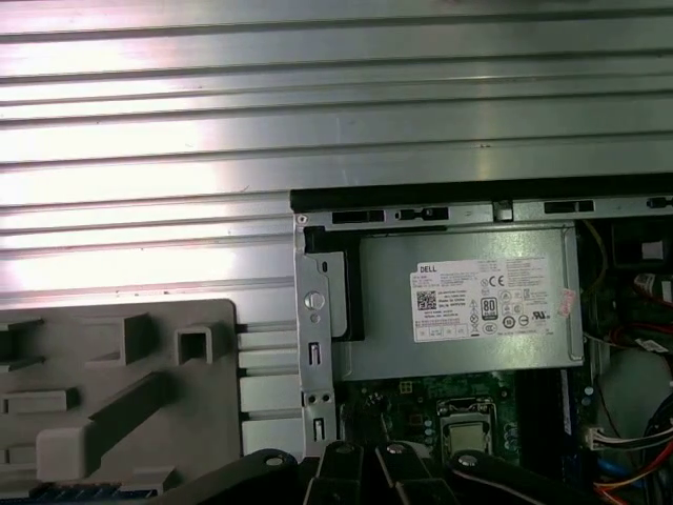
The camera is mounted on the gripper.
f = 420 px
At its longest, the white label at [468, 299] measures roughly 8 cm.
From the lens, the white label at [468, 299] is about 22 cm away.
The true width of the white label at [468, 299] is 4 cm.
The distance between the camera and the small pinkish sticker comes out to 23 cm.
